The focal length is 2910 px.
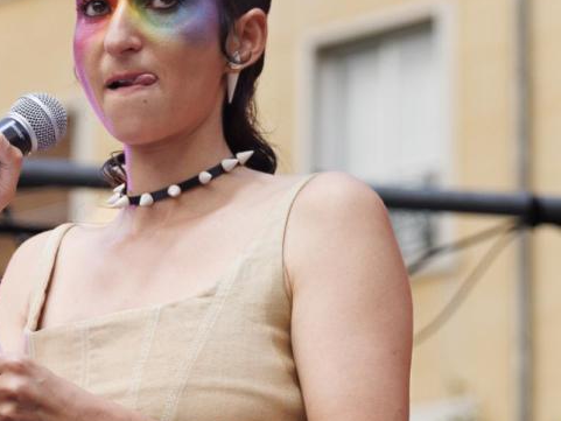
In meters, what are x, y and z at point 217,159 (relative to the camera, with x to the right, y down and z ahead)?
(-0.09, -0.08, 4.35)

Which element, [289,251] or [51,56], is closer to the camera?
[289,251]

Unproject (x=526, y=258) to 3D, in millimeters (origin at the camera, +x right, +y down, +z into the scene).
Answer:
(1662, 323, 19745)

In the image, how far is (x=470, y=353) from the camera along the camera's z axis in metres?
19.8

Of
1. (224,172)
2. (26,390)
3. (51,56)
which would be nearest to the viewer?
(26,390)

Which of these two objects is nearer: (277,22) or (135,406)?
(135,406)

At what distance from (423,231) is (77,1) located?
52.9ft

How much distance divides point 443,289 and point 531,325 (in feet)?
2.58

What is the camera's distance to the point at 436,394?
65.2 ft

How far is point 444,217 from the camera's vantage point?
20.4 metres

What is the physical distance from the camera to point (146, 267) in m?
4.23

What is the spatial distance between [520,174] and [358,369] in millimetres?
16057

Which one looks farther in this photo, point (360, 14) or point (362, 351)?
point (360, 14)

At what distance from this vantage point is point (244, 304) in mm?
4057

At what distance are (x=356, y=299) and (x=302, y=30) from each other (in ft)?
57.8

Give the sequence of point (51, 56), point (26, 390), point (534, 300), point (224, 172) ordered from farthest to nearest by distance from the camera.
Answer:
point (51, 56) → point (534, 300) → point (224, 172) → point (26, 390)

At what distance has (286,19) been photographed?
21.8 meters

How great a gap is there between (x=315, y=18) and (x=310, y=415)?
1771 cm

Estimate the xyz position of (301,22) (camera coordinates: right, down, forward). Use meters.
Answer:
(0.16, -1.40, 21.66)

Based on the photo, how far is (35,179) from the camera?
357 inches

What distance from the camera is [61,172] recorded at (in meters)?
9.08

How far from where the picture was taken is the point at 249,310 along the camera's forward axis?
4053mm

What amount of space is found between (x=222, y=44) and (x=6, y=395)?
2.94 ft
